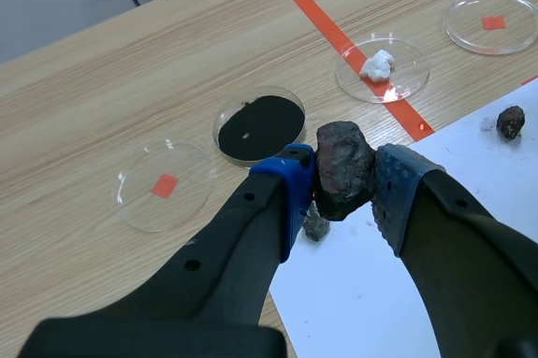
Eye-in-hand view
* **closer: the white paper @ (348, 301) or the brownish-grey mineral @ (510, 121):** white paper
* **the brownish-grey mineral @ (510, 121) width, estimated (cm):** 2.2
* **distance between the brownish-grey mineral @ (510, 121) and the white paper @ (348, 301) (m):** 0.187
